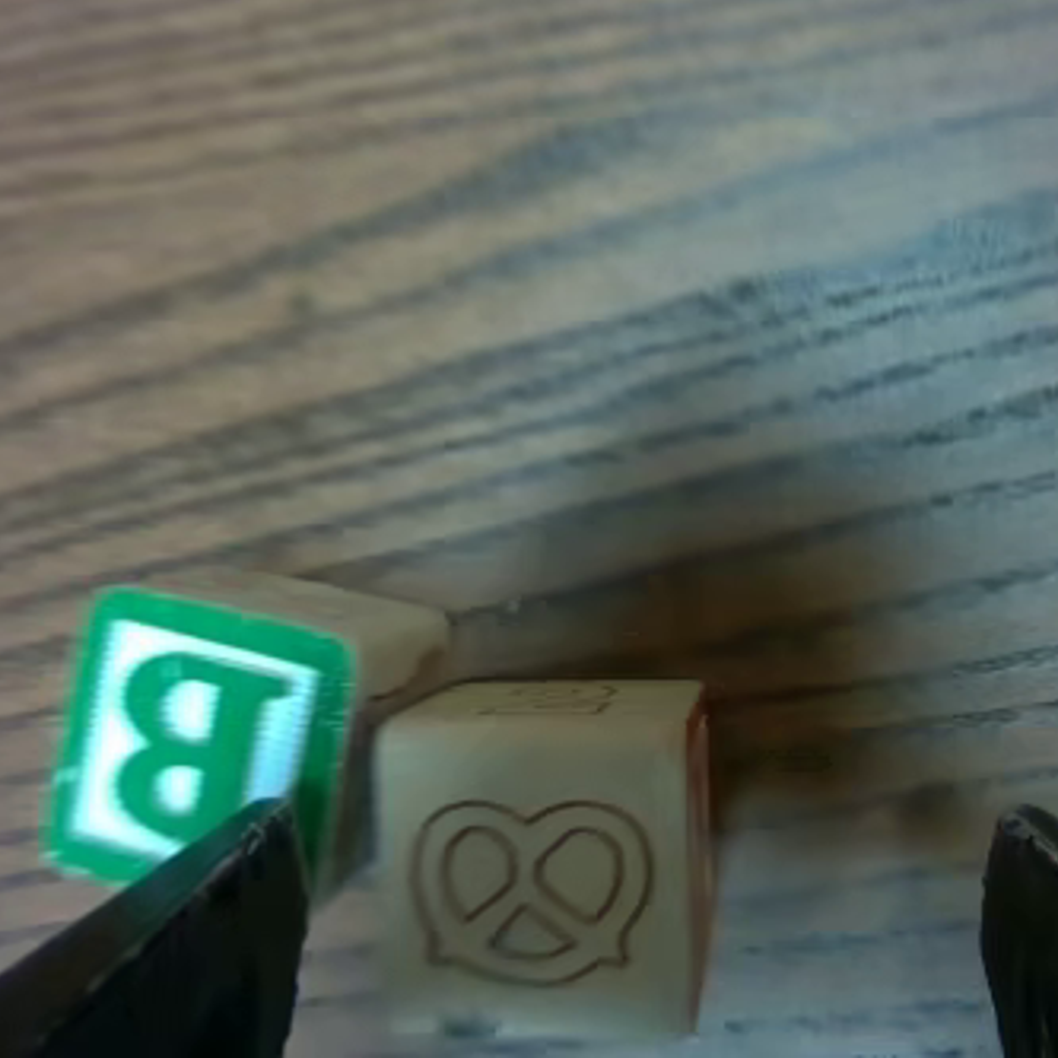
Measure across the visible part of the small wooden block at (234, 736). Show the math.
Actual span ≈ 3.1 cm
Edge pixels: (71, 706), (362, 760)
Apparent span = √((362 - 71)² + (760 - 706)²) = 296 px
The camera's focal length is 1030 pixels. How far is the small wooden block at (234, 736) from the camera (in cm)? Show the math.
Depth = focal length × actual span / apparent span = 1030 × 3.1 / 296 = 10.8 cm
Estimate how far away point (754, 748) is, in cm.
12.4
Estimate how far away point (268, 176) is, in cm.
13.7
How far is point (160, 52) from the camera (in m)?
0.140
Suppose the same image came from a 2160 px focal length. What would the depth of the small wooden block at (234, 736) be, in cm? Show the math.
Depth = focal length × actual span / apparent span = 2160 × 3.1 / 296 = 22.6 cm
